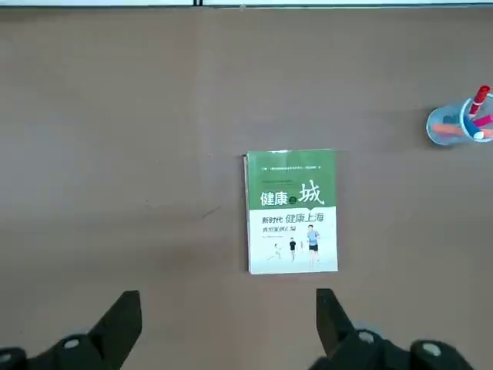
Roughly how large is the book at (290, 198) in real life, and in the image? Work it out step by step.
Physical size ≈ 23.7 cm
Edges: (289, 150), (292, 272)
Apparent size = √((292 − 289)² + (272 − 150)²) = 122 px
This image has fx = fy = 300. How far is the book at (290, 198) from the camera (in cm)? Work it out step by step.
Distance from the camera = focal length × physical size / apparent size = 300 × 23.7 / 122 = 58.3 cm
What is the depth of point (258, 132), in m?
0.616
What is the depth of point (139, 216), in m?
0.607
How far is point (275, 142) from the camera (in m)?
0.618
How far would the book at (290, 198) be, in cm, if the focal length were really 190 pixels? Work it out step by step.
Distance from the camera = focal length × physical size / apparent size = 190 × 23.7 / 122 = 36.9 cm
